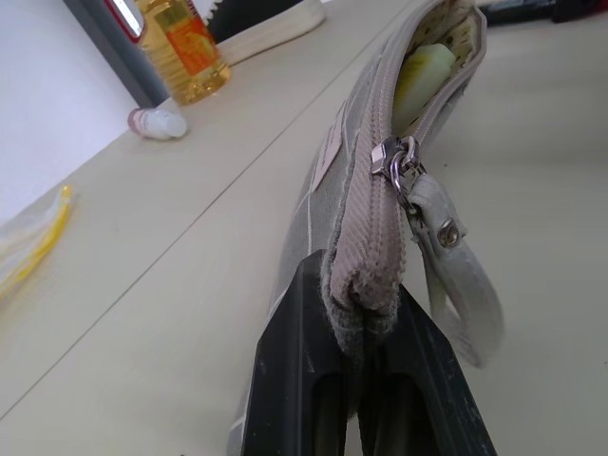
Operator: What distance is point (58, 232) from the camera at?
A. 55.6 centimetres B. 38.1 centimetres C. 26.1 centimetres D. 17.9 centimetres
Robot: B
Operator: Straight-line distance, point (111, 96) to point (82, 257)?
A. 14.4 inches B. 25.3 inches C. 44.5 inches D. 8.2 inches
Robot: B
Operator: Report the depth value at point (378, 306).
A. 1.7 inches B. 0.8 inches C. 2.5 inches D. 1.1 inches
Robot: C
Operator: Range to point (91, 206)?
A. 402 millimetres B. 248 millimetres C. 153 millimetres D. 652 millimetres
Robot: A
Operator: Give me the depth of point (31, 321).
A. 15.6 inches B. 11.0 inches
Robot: B
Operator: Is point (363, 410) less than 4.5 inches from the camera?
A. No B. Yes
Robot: B
